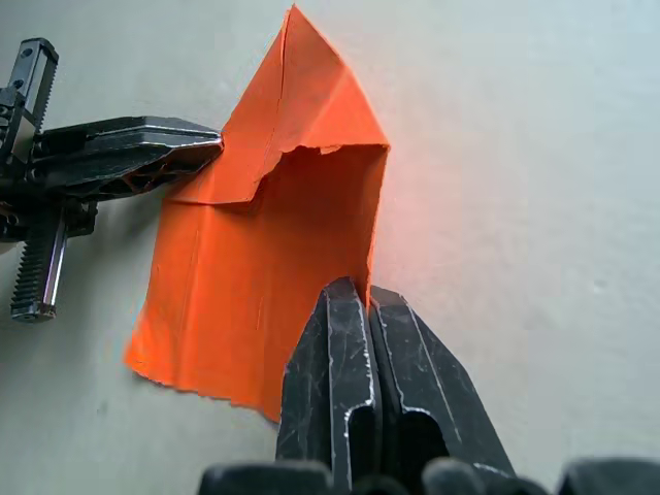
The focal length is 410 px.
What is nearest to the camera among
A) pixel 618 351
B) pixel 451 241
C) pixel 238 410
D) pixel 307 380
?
pixel 307 380

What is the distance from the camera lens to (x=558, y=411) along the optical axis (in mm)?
92

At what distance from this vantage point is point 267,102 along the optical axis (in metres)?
0.160

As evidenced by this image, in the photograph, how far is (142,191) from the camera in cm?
17.3

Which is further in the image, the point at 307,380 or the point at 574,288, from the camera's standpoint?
the point at 574,288

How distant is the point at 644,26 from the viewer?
9.9 centimetres

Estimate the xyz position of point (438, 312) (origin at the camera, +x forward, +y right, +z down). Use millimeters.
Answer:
(111, 30, 19)

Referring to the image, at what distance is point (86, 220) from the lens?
0.186m

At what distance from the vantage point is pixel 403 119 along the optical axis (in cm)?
12.8

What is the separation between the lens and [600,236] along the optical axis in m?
0.095

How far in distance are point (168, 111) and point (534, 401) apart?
0.199 meters

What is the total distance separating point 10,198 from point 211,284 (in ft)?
0.306

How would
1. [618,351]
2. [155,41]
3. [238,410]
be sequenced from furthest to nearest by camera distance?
[155,41] > [238,410] > [618,351]

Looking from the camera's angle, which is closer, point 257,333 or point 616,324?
point 616,324

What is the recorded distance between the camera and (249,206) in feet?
0.501

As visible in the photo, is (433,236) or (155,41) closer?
(433,236)

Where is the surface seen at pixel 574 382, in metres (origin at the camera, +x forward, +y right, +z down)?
(0.091, 0.056, 0.031)

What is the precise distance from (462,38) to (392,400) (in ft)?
0.370

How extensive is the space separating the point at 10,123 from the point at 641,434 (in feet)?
0.714

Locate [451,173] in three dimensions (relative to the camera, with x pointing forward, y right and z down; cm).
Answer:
(11.7, 3.5, -2.1)

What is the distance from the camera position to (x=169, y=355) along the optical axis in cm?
15.4

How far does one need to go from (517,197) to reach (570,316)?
33 millimetres
